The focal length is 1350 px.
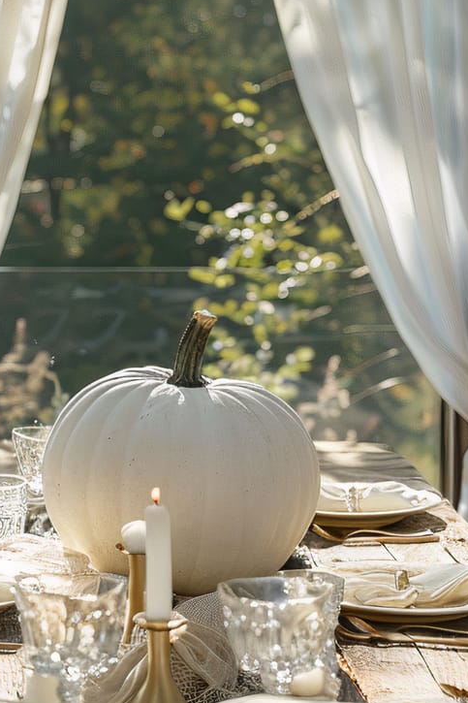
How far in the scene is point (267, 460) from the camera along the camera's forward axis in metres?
1.60

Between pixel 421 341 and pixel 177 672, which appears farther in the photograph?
pixel 421 341

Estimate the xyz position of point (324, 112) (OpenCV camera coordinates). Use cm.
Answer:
(18, -47, 266)

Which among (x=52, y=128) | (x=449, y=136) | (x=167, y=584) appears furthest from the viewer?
(x=52, y=128)

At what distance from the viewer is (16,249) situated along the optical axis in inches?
204

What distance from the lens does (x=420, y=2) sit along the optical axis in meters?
2.64

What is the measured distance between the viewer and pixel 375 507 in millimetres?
1999

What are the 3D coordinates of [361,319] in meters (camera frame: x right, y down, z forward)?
(0.28, -0.07, 2.98)

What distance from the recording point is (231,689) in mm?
1273

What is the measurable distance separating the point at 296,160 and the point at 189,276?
2.60m

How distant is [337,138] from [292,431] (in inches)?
44.4

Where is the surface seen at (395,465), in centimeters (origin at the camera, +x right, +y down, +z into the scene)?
(29, 20, 242)

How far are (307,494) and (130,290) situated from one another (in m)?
1.44

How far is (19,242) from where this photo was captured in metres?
5.22

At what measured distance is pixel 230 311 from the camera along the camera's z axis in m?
3.03

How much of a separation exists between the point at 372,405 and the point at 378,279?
393 millimetres

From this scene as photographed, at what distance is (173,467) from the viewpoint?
157 centimetres

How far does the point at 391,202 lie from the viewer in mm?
2669

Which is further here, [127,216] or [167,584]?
[127,216]

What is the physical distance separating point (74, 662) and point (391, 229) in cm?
167

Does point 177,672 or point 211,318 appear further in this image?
point 211,318

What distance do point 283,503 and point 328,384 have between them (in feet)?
4.54

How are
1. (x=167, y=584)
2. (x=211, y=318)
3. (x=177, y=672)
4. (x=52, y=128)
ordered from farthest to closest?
(x=52, y=128), (x=211, y=318), (x=177, y=672), (x=167, y=584)
